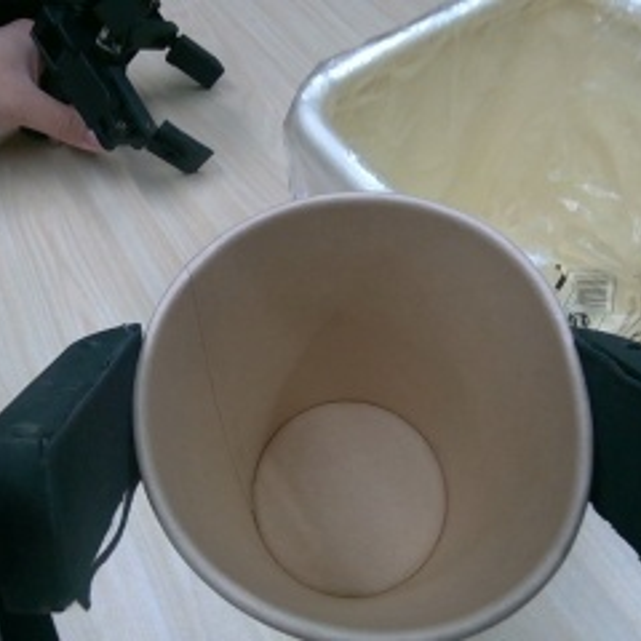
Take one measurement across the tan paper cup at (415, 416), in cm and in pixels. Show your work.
Physical span ≈ 6.6 cm
Edges: (137, 416), (588, 416)
Span in the image = 588 − 137 = 451 px
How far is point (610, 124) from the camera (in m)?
0.268
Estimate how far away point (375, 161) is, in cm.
26.3
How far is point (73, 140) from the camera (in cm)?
37.7
